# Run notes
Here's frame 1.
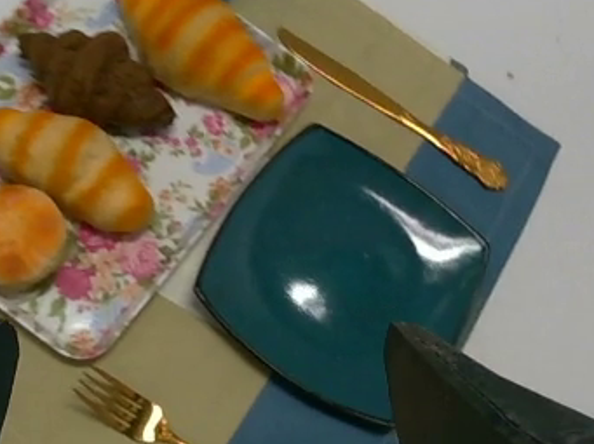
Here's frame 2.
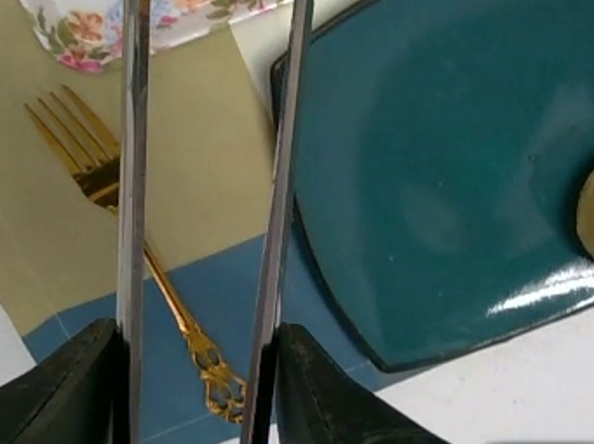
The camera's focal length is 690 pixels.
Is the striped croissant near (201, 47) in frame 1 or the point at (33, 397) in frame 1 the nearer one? point at (33, 397) in frame 1
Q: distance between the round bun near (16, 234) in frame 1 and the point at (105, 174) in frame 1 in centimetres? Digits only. 7.1
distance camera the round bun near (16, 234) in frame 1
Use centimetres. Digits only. 41.3
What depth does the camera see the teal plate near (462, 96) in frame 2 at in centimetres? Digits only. 31.6
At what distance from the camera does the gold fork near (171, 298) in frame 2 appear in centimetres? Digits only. 33.6
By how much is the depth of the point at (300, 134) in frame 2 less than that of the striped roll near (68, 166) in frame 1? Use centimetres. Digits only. 13.5
